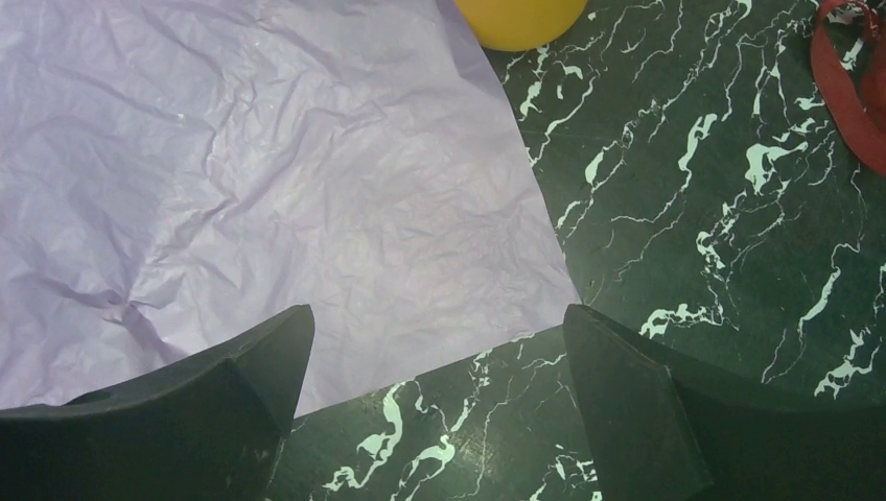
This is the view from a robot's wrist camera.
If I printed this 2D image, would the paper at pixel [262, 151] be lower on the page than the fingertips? no
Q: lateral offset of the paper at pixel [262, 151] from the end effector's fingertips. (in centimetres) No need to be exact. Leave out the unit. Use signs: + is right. -12
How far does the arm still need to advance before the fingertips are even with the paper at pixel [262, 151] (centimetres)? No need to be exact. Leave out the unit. 19
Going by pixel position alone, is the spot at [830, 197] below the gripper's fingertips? no
